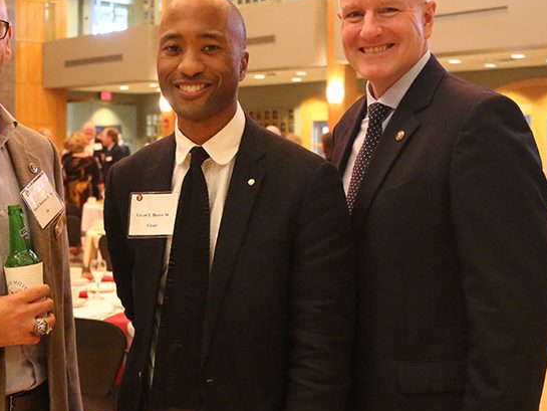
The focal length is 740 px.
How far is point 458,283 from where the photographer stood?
164 centimetres

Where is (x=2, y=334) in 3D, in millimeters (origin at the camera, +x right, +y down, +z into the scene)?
(-570, 271, 1521)

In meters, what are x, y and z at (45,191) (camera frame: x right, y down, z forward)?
(-0.55, -0.03, 1.74)

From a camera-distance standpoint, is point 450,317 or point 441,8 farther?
point 441,8

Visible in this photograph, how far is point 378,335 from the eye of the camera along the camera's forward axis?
1.67 metres

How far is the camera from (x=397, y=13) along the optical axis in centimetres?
175

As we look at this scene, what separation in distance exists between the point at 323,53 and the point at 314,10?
0.72 m

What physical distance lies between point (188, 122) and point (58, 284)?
1.86 feet

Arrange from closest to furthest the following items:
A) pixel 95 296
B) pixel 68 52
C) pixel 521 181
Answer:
pixel 521 181 < pixel 95 296 < pixel 68 52

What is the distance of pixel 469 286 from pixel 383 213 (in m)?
0.23

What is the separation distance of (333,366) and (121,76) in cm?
1386

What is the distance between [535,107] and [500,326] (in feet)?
43.2

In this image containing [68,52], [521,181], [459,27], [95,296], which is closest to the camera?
[521,181]

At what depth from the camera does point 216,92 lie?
62.6 inches

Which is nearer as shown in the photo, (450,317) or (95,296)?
(450,317)

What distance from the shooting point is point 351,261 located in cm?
161

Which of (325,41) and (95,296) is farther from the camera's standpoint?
(325,41)

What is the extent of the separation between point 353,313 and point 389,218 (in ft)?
0.72

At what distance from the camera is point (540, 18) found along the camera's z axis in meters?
10.0

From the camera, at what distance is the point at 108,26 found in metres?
15.1

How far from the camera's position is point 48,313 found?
5.38ft

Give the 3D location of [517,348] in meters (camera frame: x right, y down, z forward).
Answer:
(0.49, 0.29, 1.55)

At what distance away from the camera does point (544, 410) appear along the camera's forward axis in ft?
16.5
